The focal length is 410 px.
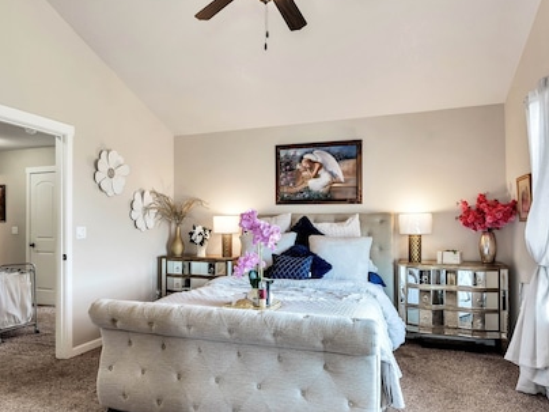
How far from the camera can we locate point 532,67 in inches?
134

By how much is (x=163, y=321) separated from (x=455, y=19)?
10.5 feet

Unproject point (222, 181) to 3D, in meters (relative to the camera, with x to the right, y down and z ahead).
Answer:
(-0.66, -0.30, 5.16)

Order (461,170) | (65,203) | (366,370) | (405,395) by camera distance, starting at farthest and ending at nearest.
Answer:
(461,170) → (65,203) → (405,395) → (366,370)

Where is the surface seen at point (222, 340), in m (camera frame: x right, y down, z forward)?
(-0.29, 0.73, 2.20)

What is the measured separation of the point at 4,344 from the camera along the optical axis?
405 cm

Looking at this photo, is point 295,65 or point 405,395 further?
point 295,65

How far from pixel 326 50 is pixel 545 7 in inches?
65.3

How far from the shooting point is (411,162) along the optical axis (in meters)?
4.53

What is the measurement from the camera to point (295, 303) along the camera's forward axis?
2.92 m

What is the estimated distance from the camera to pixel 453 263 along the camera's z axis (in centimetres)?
416

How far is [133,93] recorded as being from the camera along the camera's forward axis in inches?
180

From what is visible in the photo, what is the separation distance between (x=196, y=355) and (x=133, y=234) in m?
2.58

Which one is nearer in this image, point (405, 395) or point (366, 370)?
point (366, 370)

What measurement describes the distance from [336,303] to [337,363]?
92cm

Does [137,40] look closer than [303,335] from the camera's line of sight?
No

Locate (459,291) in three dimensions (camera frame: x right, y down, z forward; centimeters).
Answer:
(178, 83, 401)

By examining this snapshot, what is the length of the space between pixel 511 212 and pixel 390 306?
1481 millimetres

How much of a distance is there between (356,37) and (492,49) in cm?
118

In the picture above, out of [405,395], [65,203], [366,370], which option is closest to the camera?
[366,370]

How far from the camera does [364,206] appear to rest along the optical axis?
4.65 meters

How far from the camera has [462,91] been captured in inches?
165

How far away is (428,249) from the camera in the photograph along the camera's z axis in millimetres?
4487
